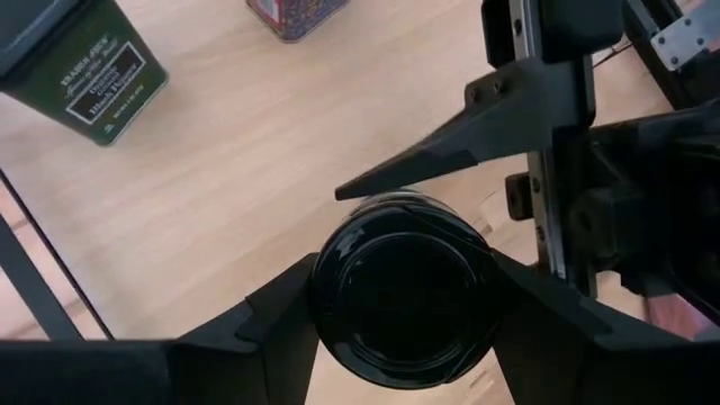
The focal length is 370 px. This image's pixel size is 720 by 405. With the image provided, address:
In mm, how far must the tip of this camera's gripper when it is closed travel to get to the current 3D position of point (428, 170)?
40

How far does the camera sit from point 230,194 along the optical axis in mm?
220

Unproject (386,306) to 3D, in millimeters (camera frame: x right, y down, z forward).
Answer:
(5, 22, 80)

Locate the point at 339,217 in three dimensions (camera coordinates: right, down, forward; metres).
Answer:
(-0.015, 0.007, 0.232)

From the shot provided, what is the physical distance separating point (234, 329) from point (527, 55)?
0.123 m

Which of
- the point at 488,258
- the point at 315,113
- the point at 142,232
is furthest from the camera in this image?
the point at 315,113

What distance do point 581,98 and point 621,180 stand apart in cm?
3.1

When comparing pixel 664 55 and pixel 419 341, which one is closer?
pixel 419 341

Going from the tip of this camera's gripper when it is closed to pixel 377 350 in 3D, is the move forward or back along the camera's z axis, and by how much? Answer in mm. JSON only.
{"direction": "back", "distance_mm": 28}

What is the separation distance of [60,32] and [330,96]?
138mm

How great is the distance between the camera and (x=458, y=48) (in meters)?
0.262

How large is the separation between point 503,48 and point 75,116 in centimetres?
19.9

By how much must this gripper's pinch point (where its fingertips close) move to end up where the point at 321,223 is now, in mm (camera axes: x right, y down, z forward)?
(-36, -8, 120)

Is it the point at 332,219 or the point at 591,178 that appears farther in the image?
the point at 332,219

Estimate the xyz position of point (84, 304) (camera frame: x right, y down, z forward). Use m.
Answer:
(-0.153, 0.054, 0.198)

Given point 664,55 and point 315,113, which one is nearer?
point 315,113

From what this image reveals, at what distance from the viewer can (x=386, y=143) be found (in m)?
0.243

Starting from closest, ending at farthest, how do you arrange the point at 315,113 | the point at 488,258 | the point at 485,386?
the point at 488,258, the point at 315,113, the point at 485,386

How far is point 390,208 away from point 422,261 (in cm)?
1.3

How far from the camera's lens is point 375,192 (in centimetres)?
13.4

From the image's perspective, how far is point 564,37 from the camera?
11.3cm

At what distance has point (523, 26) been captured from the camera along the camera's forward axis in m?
0.123

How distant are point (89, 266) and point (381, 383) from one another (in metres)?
0.195

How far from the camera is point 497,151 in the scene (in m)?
0.125

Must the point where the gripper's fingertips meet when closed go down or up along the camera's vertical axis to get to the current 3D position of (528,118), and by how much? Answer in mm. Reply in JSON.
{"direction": "up", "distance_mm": 48}

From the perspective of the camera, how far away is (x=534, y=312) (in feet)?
0.233

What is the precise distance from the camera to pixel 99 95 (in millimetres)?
175
